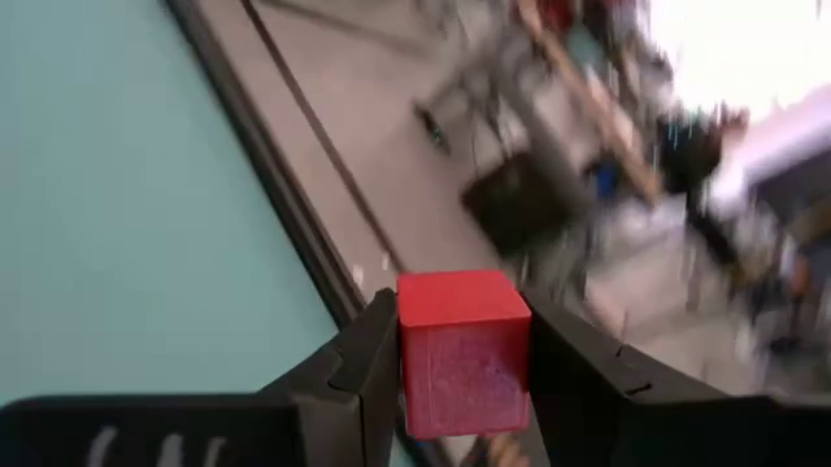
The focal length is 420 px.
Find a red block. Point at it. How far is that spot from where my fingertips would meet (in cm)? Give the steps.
Where the fingertips would meet: pixel (457, 306), depth: about 10.9 cm
Red block: pixel (462, 310), depth: about 9.1 cm
Ahead = object depth - fingertip depth = 9.1 - 10.9 = -1.8 cm
Right of the fingertips: about -0.1 cm
Down from the fingertips: about -0.2 cm
Distance = sqrt(ahead^2 + right^2 + down^2) = sqrt((-1.8)^2 + (-0.1)^2 + (-0.2)^2) = 1.8 cm
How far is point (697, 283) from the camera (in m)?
2.921
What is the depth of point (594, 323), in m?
2.556
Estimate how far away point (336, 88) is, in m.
2.057
